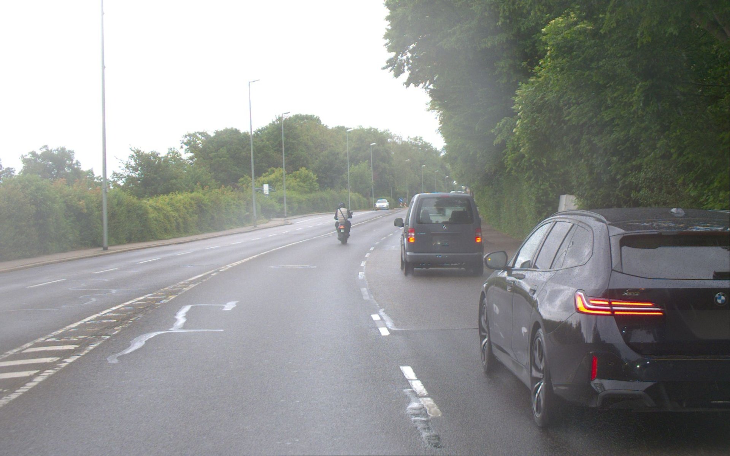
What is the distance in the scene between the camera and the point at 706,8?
17.5m

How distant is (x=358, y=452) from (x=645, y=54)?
14946 millimetres

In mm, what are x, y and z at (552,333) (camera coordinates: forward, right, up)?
(7497, 1093, -627)

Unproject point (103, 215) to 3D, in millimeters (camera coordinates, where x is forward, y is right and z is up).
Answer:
(53900, -10725, 342)

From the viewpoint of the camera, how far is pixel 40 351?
43.5 ft

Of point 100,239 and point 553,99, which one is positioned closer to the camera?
point 553,99

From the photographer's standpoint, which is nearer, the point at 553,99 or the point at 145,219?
the point at 553,99

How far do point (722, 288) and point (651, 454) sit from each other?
1.04 metres

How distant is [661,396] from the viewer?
7.44 m

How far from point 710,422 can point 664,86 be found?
51.7ft

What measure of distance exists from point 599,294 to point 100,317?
1075cm

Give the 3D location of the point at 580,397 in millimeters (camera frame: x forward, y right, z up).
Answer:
(7700, 1288, -1024)

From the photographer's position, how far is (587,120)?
28388mm

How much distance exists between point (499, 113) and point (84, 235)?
16.8 meters

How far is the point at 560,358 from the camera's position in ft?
24.8

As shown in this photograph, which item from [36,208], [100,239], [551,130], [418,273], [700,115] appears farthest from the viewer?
[100,239]

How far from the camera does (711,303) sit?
7473 mm

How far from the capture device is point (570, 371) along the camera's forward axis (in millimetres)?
7608

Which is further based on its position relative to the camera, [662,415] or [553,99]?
[553,99]

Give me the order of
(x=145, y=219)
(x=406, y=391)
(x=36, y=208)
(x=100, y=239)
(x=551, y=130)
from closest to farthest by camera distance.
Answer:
1. (x=406, y=391)
2. (x=551, y=130)
3. (x=36, y=208)
4. (x=100, y=239)
5. (x=145, y=219)

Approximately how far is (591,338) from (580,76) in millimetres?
19057

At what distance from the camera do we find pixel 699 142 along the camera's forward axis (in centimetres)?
2210

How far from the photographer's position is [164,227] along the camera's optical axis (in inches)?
2562
